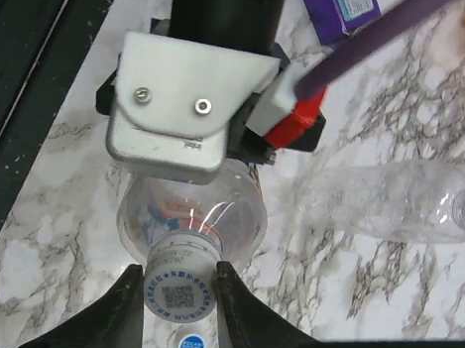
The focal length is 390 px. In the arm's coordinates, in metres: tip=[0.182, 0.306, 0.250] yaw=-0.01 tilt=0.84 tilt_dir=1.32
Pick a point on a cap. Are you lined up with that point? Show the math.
Cap: pixel (182, 260)
Spot straight below the gripper: (182, 271)
Offset right in the picture ~ -0.002 m
Offset up in the picture ~ 0.007 m
Picture right, in the arm's axes = (cos(yaw), sin(yaw)) = (cos(-0.01), sin(-0.01)) = (1.000, -0.010)
Picture up, in the arm's axes = (-sin(yaw), cos(yaw)) = (0.010, 1.000)
Move = offset right * picture right + offset up * picture up = -0.002 * (1.000, -0.010) + 0.007 * (0.010, 1.000) = (-0.002, 0.007) m
Goal = tip + move = (0.182, 0.306) + (-0.002, 0.007) = (0.180, 0.313) m
Distance to move = sqrt((-0.002)**2 + 0.007**2) = 0.007 m
Lined up (within 0.02 m)? 0.007 < 0.02, so yes
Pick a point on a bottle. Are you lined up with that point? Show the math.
Bottle: pixel (409, 200)
Spot straight below the gripper: (182, 271)
Offset right in the picture ~ 0.181 m
Offset up in the picture ~ 0.025 m
Picture right, in the arm's axes = (cos(yaw), sin(yaw)) = (cos(-0.01), sin(-0.01)) = (1.000, -0.010)
Picture up, in the arm's axes = (-sin(yaw), cos(yaw)) = (0.010, 1.000)
Move = offset right * picture right + offset up * picture up = 0.181 * (1.000, -0.010) + 0.025 * (0.010, 1.000) = (0.181, 0.023) m
Goal = tip + move = (0.182, 0.306) + (0.181, 0.023) = (0.363, 0.329) m
Distance to move = sqrt(0.181**2 + 0.023**2) = 0.182 m
Lined up (within 0.02 m)? 0.182 >= 0.02, so no
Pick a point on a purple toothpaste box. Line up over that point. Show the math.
Purple toothpaste box: pixel (341, 5)
Spot straight below the gripper: (182, 271)
Offset right in the picture ~ 0.205 m
Offset up in the picture ~ 0.212 m
Picture right, in the arm's axes = (cos(yaw), sin(yaw)) = (cos(-0.01), sin(-0.01)) = (1.000, -0.010)
Picture up, in the arm's axes = (-sin(yaw), cos(yaw)) = (0.010, 1.000)
Move = offset right * picture right + offset up * picture up = 0.205 * (1.000, -0.010) + 0.212 * (0.010, 1.000) = (0.207, 0.210) m
Goal = tip + move = (0.182, 0.306) + (0.207, 0.210) = (0.389, 0.516) m
Distance to move = sqrt(0.207**2 + 0.210**2) = 0.295 m
Already lined up (within 0.02 m)? 0.295 >= 0.02, so no
